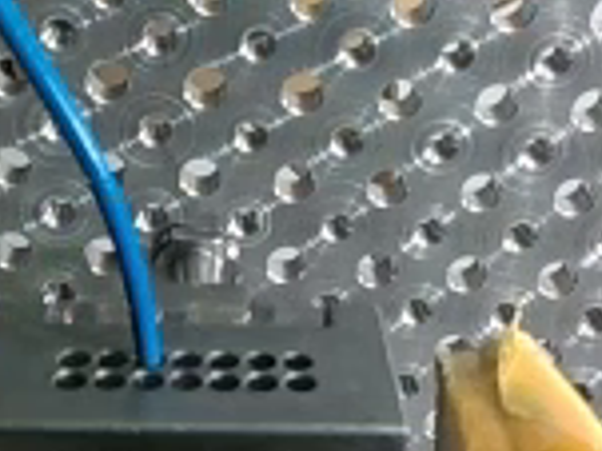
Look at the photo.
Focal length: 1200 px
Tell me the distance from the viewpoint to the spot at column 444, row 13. around 24.3 cm
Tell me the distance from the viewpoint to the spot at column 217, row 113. around 25.0 cm
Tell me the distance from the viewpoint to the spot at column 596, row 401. around 29.0 cm
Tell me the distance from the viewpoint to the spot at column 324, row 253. around 26.6 cm
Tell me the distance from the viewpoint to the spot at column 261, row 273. around 26.8 cm
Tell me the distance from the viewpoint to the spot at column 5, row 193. around 25.4 cm
